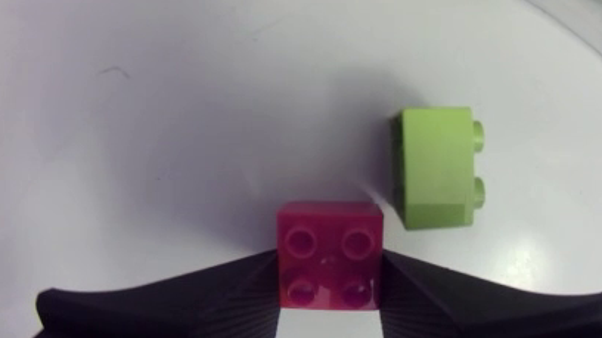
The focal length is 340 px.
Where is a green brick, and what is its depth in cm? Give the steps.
Location: (437, 133)
Edges: (437, 108), (437, 226)
Apparent size = 226 - 108 = 118 px
Actual size ≈ 3.1 cm
Distance = focal length * actual size / apparent size = 340 * 3.1 / 118 = 8.9 cm
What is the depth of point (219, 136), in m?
0.117
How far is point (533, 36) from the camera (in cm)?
10.7
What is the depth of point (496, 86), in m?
0.109
